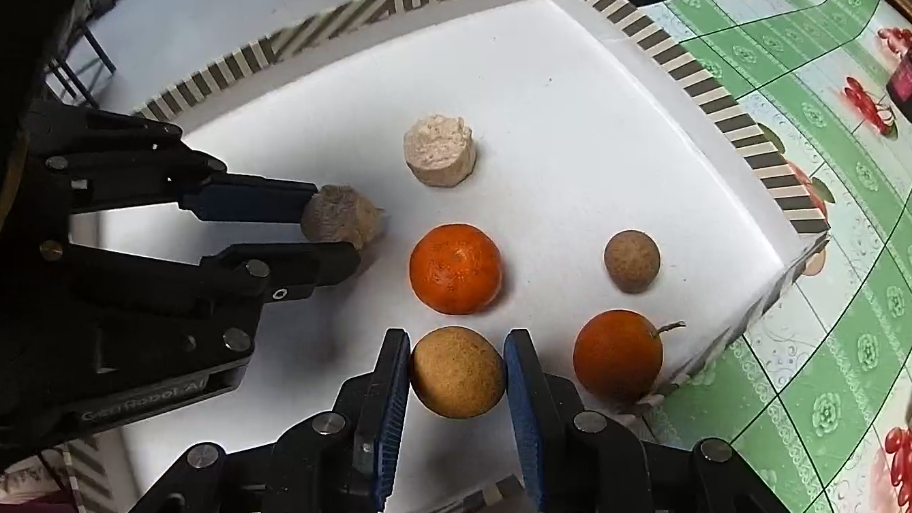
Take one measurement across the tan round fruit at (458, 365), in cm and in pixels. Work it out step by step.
Real size ≈ 2.6 cm
Edges: (458, 326), (458, 419)
Size in pixels = 419 - 326 = 93 px
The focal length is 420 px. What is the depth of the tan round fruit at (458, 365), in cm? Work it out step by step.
Distance from the camera = focal length · real size / size in pixels = 420 · 2.6 / 93 = 11.7 cm
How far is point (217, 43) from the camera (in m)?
1.66
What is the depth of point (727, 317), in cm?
14.4
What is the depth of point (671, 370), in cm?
13.5
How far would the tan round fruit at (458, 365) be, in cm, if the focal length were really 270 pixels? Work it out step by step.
Distance from the camera = focal length · real size / size in pixels = 270 · 2.6 / 93 = 7.5 cm
